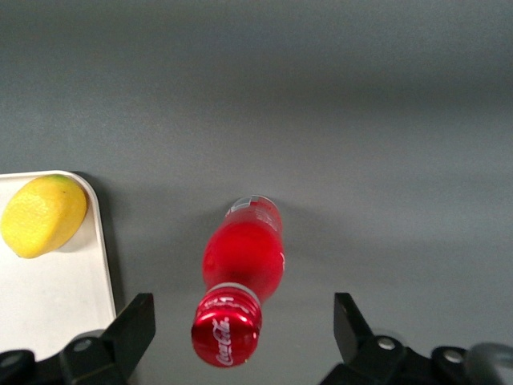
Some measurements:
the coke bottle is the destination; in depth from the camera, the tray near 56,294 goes closer
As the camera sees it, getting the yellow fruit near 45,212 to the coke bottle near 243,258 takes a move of 164 millimetres to the right, 19 millimetres down and 81 millimetres back.
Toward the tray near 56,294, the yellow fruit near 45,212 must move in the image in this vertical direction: down.
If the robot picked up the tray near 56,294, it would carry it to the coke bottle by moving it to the right in the frame.
